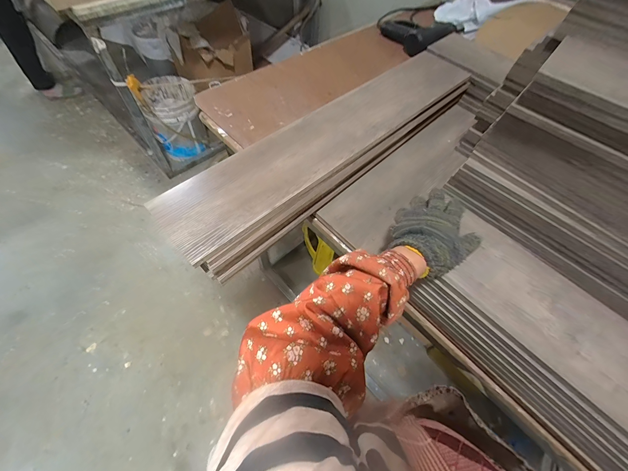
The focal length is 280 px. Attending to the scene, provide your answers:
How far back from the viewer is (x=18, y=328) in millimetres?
1170

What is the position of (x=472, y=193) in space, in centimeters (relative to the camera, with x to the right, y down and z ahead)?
(29.0, -7.8, 50.4)

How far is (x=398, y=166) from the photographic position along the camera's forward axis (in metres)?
0.597

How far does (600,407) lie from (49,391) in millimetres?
1577

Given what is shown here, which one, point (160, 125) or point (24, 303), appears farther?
point (160, 125)

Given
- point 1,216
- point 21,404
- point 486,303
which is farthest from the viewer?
point 1,216

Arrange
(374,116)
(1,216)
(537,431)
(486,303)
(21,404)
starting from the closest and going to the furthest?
(486,303) < (537,431) < (374,116) < (21,404) < (1,216)

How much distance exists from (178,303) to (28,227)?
960 mm

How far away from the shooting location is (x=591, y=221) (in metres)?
0.417

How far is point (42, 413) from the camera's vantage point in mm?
1004

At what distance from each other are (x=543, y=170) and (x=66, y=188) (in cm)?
212.7

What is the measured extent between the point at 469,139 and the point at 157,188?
1.597 metres

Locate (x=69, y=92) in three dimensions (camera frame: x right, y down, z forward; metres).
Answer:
(-1.801, -1.057, 2.035)

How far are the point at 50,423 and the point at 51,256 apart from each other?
765 mm

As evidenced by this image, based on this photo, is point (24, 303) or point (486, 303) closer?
point (486, 303)

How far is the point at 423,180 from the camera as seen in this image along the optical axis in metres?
0.601

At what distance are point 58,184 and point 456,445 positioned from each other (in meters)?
2.159

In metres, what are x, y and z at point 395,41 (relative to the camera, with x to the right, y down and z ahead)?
(0.289, -0.690, 0.982)

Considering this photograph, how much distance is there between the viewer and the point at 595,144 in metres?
0.365

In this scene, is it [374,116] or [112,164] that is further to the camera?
[112,164]

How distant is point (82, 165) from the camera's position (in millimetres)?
1666

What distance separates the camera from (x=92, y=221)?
1.462 m

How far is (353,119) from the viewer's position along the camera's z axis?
549 mm
